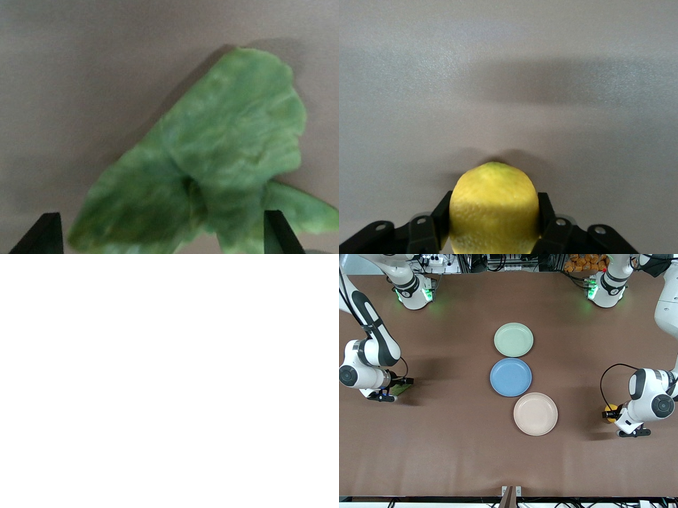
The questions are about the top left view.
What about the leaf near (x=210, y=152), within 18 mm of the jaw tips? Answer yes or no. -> no
